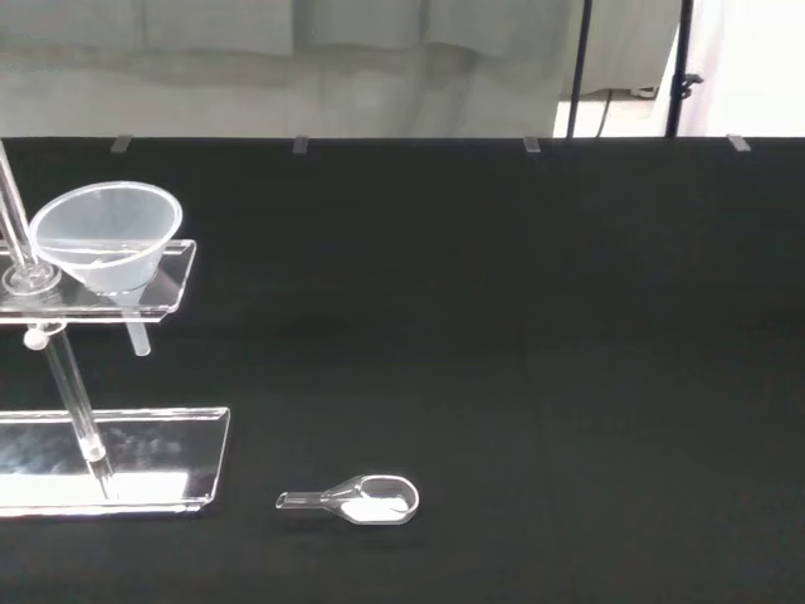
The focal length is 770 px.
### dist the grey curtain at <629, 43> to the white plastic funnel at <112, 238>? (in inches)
38 inches.

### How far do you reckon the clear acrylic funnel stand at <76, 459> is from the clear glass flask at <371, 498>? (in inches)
9 inches.

